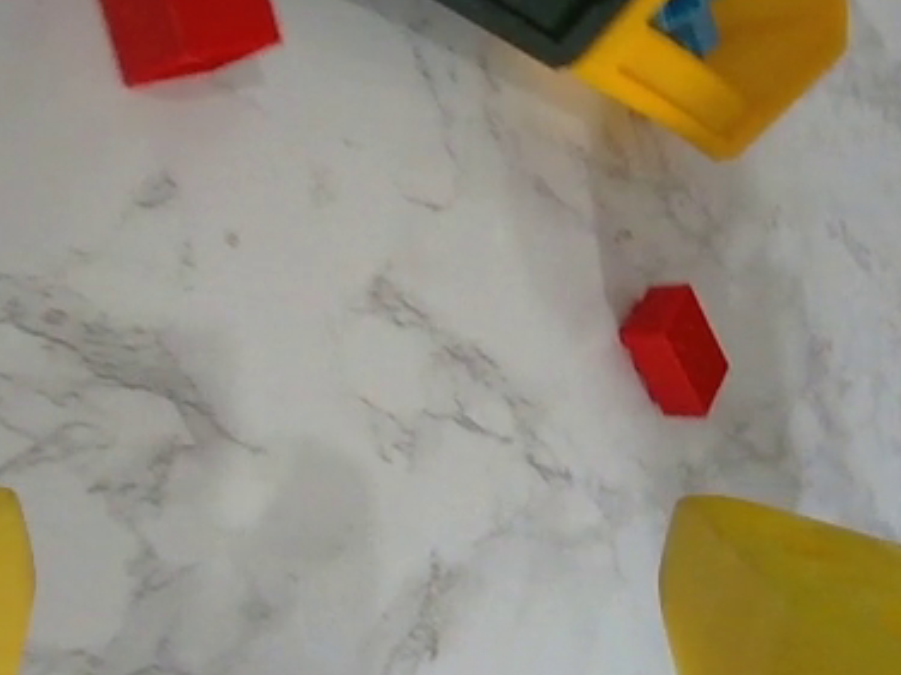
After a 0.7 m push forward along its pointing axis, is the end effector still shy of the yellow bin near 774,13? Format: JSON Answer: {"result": false}
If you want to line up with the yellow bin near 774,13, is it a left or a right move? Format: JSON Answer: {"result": "right"}
